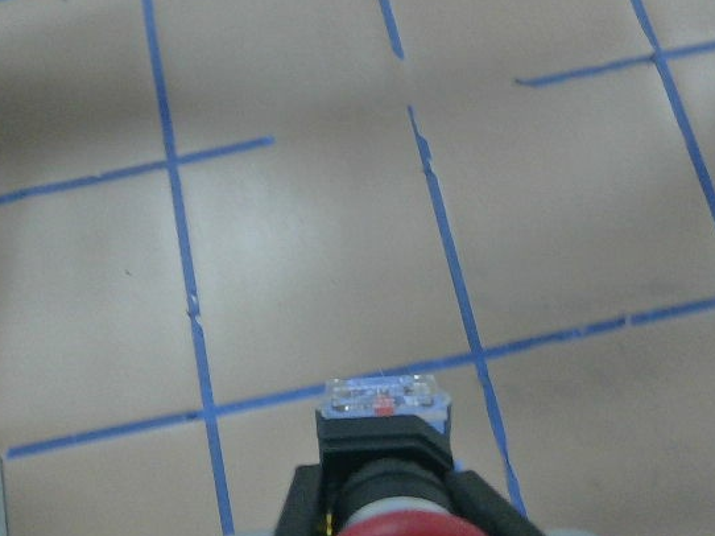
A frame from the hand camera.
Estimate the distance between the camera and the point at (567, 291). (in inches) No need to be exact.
about 21 in
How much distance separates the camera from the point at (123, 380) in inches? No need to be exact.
about 21 in
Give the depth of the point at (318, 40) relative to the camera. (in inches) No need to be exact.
about 24 in
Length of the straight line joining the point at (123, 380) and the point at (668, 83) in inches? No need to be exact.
about 23 in
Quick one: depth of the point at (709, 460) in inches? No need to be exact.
about 20 in
